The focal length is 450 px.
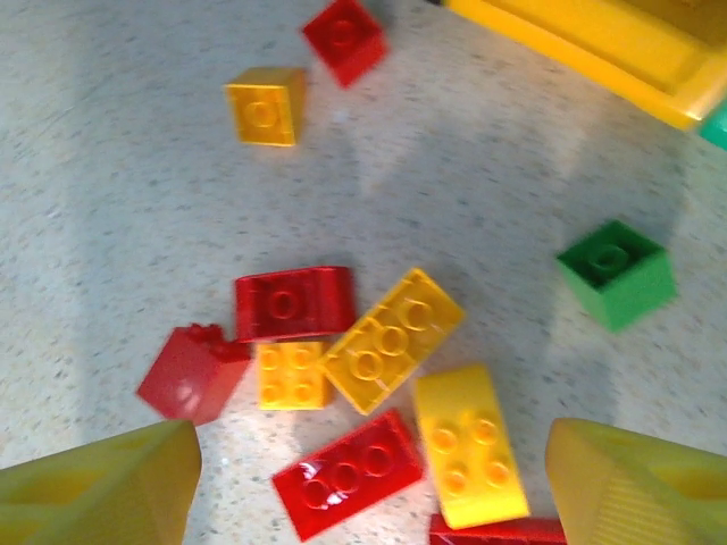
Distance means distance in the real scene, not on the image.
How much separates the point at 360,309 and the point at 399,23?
0.156 metres

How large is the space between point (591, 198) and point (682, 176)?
0.132ft

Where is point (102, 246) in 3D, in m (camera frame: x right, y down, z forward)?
(-0.156, -0.018, 0.262)

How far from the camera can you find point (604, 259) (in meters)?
0.189

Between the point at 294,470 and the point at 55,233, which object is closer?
the point at 294,470

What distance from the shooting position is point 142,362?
0.813 feet

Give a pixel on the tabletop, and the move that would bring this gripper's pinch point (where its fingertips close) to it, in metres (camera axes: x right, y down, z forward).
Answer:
(125, 194), offset (-0.144, -0.084, 0.170)

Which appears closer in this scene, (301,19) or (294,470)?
(294,470)

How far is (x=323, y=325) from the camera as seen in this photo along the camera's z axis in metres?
0.209

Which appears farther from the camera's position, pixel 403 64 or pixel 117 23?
pixel 117 23

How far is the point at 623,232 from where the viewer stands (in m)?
0.190

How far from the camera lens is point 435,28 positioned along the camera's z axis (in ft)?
0.770

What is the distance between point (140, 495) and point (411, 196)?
0.184 meters

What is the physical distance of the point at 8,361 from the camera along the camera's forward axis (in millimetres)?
266

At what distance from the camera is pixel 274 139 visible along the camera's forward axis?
0.771 feet

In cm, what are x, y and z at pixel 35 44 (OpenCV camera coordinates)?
(-21.7, -15.3, 29.1)

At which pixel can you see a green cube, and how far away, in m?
[616, 273], 0.181 m

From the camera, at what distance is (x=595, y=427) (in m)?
0.083

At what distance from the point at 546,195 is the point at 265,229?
145mm
